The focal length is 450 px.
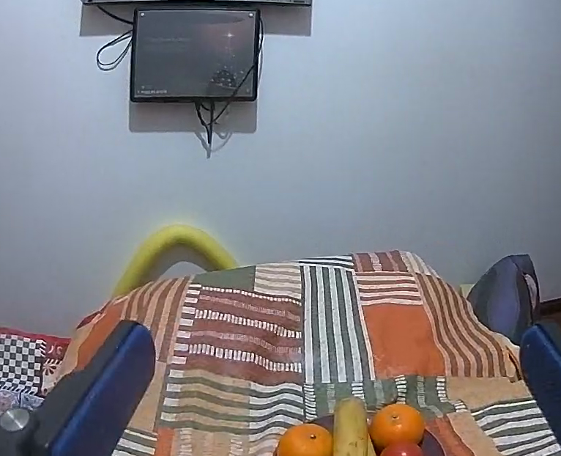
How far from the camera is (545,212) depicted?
1741mm

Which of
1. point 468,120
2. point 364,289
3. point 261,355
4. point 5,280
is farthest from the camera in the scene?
point 468,120

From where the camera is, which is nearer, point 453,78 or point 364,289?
point 364,289

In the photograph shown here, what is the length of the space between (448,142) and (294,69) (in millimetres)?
636

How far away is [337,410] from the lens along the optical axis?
477mm

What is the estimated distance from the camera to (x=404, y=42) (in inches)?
56.42

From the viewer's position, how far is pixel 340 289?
81.8 centimetres

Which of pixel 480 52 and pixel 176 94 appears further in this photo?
pixel 480 52

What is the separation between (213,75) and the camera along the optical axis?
129.4 centimetres

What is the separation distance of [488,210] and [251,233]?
37.26 inches

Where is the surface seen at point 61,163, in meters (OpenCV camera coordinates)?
(-0.731, -0.197, 1.355)

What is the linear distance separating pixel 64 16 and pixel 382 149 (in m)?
1.19

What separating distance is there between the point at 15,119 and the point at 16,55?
0.699ft

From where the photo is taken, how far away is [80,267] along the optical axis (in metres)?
1.46

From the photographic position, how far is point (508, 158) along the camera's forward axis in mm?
1628

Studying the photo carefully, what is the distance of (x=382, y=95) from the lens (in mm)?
1476

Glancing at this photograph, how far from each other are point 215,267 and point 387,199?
0.65 m

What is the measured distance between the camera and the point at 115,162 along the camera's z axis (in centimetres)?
138.9

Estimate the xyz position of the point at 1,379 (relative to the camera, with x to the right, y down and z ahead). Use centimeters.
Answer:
(-58.9, 32.0, 77.2)

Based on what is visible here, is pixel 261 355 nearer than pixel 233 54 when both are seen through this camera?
Yes

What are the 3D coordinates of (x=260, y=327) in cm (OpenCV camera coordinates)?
(-3.4, 15.7, 70.3)

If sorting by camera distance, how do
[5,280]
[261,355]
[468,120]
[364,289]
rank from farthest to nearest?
[468,120] > [5,280] > [364,289] > [261,355]

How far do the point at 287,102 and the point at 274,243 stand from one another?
48.0cm
